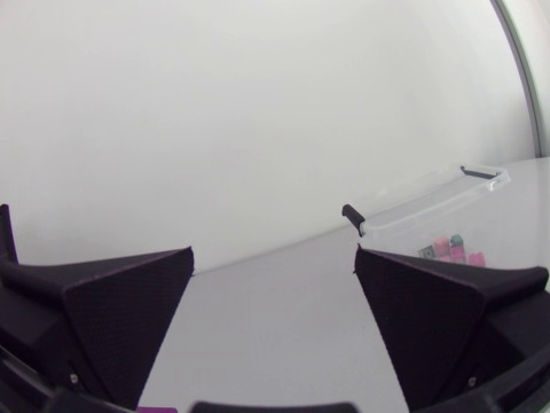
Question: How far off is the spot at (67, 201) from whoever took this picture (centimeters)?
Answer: 77.5 cm

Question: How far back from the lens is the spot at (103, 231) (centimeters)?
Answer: 80.8 cm

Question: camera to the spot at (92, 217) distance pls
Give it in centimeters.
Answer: 79.5 cm

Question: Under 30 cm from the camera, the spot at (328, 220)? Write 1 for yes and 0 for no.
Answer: 0

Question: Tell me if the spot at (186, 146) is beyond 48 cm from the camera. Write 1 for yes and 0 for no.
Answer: 1

